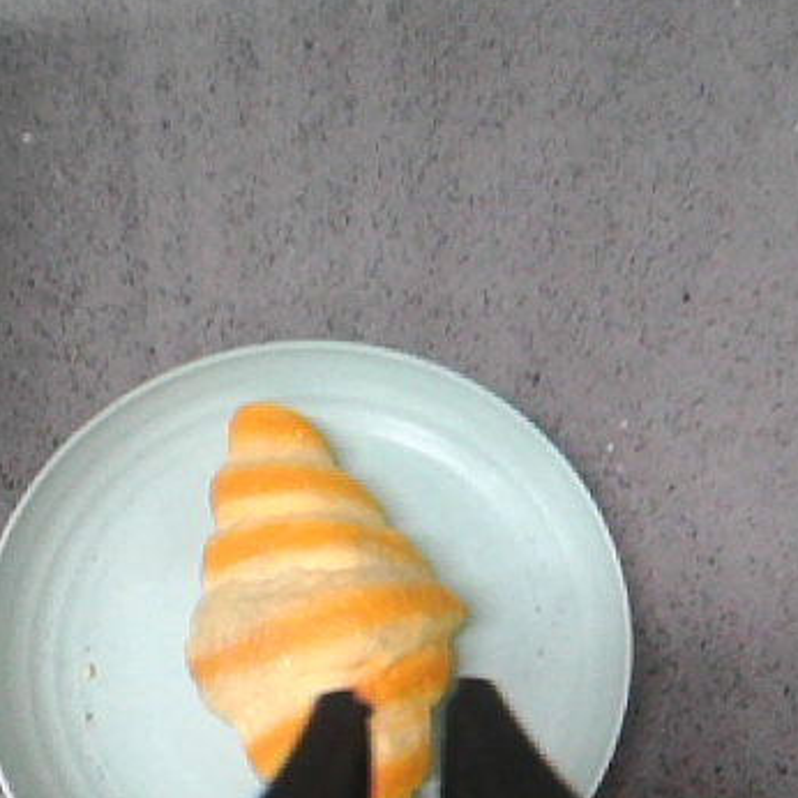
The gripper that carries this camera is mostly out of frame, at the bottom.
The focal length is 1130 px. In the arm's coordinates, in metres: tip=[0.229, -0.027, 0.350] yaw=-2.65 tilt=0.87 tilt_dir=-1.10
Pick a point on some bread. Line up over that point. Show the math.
Bread: at (319, 603)
Where the gripper would land: (419, 771)
Offset right in the picture ≈ -0.023 m
Offset up in the picture ≈ 0.095 m
Picture right, in the arm's axes = (cos(yaw), sin(yaw)) = (cos(-2.65), sin(-2.65)) = (-0.882, -0.472)
Picture up, in the arm's axes = (-sin(yaw), cos(yaw)) = (0.472, -0.882)
Move = offset right * picture right + offset up * picture up = -0.023 * (-0.882, -0.472) + 0.095 * (0.472, -0.882) = (0.065, -0.073) m
New position = tip + move = (0.229, -0.027) + (0.065, -0.073) = (0.294, -0.100) m
Length of the move = sqrt(0.065^2 + (-0.073)^2) = 0.098 m
Lined up before moving (within 0.02 m)? 0.098 >= 0.02, so no
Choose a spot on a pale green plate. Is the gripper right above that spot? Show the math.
Pale green plate: at (118, 771)
Where the gripper would land: (419, 771)
Offset right in the picture ≈ -0.087 m
Offset up in the picture ≈ 0.060 m
Picture right, in the arm's axes = (cos(yaw), sin(yaw)) = (cos(-2.65), sin(-2.65)) = (-0.882, -0.472)
Picture up, in the arm's axes = (-sin(yaw), cos(yaw)) = (0.472, -0.882)
Move = offset right * picture right + offset up * picture up = -0.087 * (-0.882, -0.472) + 0.060 * (0.472, -0.882) = (0.105, -0.012) m
New position = tip + move = (0.229, -0.027) + (0.105, -0.012) = (0.334, -0.039) m
Length of the move = sqrt(0.105^2 + (-0.012)^2) = 0.106 m
Lined up (within 0.02 m)? 0.106 >= 0.02, so no
